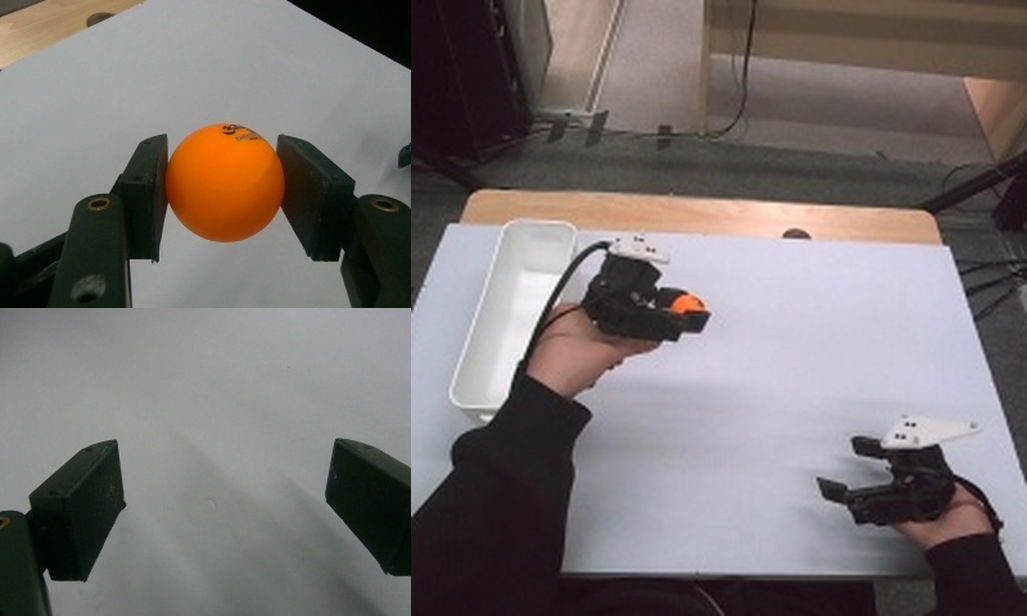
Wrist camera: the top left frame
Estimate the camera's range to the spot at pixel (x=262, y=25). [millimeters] Approximately 401 millimeters.
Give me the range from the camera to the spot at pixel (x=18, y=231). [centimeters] I'd say 19.8 centimeters.
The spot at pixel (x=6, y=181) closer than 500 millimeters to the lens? Yes.
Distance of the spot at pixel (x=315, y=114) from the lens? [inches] Roughly 12.8 inches.
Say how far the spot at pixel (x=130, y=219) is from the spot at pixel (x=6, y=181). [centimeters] 19.8 centimeters or so.
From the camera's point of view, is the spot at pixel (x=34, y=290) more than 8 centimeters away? No.
